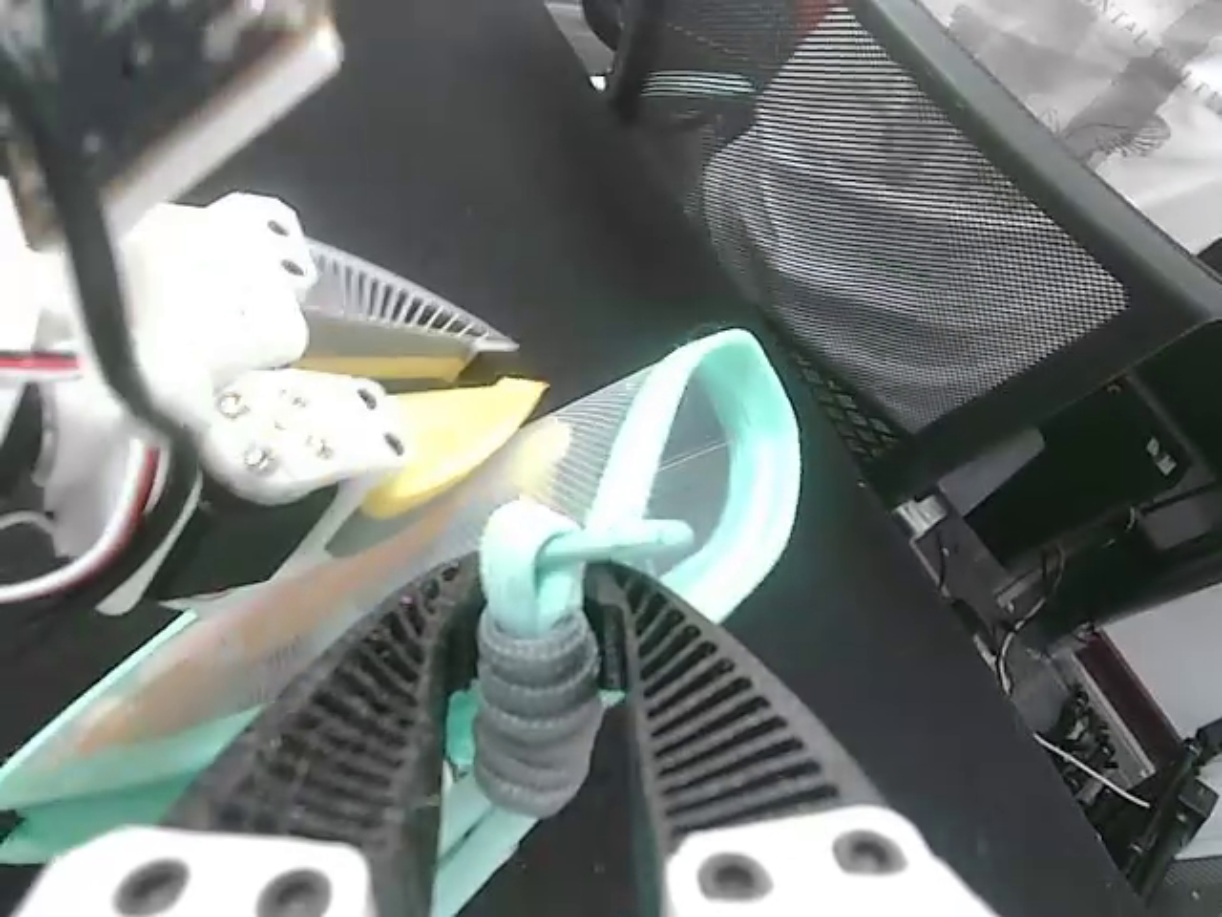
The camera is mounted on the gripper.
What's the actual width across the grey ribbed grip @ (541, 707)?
1.7 cm.

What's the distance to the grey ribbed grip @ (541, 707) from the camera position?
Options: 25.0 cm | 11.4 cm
11.4 cm

